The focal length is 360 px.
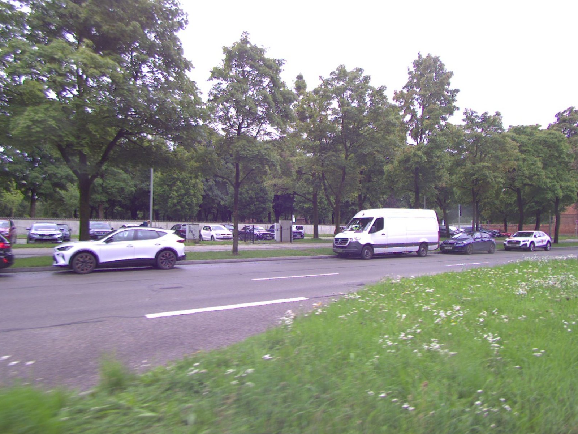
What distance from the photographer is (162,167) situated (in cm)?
1510

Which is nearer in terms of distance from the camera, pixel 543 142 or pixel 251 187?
pixel 543 142

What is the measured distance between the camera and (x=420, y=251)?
807 inches

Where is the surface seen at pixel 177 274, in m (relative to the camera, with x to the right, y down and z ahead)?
(-3.38, 1.68, 10.59)

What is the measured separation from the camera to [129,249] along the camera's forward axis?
39.5 ft

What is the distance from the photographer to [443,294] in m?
6.01

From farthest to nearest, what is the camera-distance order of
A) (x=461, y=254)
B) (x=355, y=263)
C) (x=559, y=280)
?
1. (x=461, y=254)
2. (x=355, y=263)
3. (x=559, y=280)

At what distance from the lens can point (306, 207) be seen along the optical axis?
194 feet

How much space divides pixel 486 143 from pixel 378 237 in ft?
51.5

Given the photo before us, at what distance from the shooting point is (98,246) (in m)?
11.5

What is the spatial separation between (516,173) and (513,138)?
2.99 metres

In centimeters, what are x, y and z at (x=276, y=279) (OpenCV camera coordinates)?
(-36, 167, 988)

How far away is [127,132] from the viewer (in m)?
14.9

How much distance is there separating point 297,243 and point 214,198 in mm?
50133

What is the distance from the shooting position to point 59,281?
9.04 metres

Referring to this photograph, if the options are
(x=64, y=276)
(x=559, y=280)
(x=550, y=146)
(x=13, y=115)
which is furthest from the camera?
(x=550, y=146)

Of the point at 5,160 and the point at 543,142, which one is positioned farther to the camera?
the point at 5,160

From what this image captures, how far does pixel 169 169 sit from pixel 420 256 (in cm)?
1311

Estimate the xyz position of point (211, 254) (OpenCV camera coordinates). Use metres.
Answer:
(-3.58, 1.69, 16.27)

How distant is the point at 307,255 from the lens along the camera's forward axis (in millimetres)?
18681

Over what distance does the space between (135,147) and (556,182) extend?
3334cm

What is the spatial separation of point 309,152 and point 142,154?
13.3 m

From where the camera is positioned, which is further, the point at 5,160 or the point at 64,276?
the point at 5,160
